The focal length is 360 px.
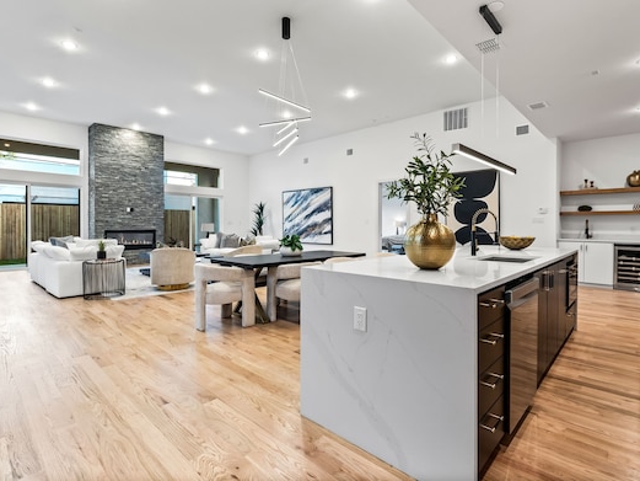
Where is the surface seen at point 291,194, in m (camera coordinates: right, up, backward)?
(-0.81, 1.35, -10.74)

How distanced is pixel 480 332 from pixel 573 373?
1.81 m

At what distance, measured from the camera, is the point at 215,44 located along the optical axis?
15.9 ft

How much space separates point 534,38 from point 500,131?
12.6 feet

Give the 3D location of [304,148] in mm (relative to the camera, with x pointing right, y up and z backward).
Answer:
(-435, 2651, -10396)

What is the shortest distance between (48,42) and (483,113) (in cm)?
692

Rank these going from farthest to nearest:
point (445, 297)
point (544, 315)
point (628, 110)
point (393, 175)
point (393, 175) → point (628, 110) → point (544, 315) → point (445, 297)

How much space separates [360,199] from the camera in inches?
350

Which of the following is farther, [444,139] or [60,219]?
[60,219]

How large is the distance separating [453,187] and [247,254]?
3.70 meters

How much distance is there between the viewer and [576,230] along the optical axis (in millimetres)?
6415

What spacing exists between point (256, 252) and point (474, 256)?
3.22 m

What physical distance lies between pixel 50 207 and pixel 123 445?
374 inches

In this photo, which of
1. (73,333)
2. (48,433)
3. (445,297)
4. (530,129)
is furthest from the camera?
(530,129)

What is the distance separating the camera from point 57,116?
8394 millimetres

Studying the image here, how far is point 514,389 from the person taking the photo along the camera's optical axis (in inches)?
66.8

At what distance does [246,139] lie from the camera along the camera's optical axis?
33.6ft

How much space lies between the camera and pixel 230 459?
166cm

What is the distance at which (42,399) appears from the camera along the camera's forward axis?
230 cm

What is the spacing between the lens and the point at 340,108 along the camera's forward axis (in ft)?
23.9

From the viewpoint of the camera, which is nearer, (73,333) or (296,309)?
(73,333)

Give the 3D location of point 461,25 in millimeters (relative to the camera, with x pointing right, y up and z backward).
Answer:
(1143, 1731, -2843)

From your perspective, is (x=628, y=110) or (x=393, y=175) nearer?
(x=628, y=110)
